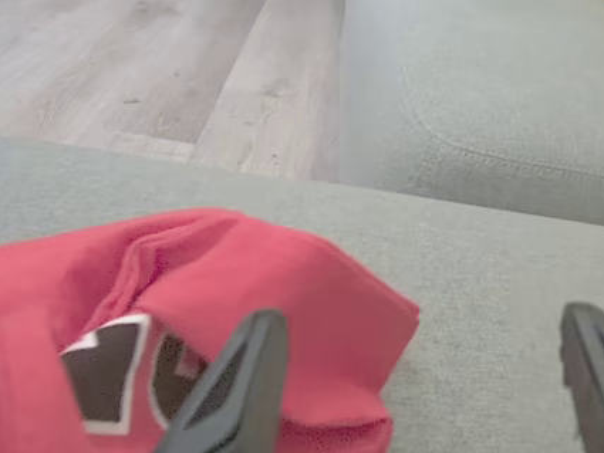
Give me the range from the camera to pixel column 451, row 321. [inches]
12.2 in.
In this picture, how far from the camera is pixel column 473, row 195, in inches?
24.7 in.
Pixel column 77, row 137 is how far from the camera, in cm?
125.8 cm.
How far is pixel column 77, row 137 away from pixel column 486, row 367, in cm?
109.2 cm.
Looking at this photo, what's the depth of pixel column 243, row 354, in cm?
9.6 cm.
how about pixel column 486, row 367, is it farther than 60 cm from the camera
No.
